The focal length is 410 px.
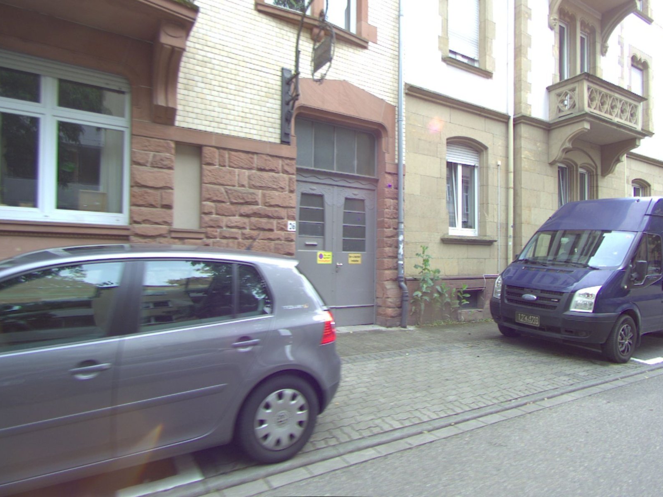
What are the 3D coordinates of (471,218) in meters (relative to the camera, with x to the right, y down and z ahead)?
(3.23, -0.66, 9.53)

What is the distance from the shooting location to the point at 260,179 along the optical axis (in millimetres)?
6436

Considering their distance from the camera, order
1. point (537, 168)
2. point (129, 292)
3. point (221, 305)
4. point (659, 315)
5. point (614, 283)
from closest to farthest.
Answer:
1. point (129, 292)
2. point (221, 305)
3. point (614, 283)
4. point (659, 315)
5. point (537, 168)

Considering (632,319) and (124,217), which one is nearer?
(124,217)

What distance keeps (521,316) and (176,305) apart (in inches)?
206

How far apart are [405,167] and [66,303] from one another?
6.31m

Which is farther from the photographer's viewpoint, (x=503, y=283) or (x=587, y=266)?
(x=503, y=283)

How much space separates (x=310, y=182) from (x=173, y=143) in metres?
2.35

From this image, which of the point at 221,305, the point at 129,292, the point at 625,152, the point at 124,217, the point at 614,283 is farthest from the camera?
the point at 625,152

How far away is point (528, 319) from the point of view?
20.8 feet

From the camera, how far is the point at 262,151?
6.43 meters

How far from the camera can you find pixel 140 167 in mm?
5494

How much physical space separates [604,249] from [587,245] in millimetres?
2401

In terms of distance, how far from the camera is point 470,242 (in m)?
9.12

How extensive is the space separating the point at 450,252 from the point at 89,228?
21.9 ft

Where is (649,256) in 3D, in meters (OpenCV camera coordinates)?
(5.27, 0.13, 6.87)

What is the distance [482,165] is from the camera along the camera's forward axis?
9406 millimetres

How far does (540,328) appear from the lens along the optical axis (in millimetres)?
6346

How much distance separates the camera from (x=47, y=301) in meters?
3.33

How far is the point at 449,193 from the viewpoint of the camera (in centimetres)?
924

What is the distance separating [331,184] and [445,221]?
336 cm

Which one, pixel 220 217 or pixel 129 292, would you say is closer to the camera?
pixel 129 292

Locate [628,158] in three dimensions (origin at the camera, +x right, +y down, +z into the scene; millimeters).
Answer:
(9470, -2751, 13211)
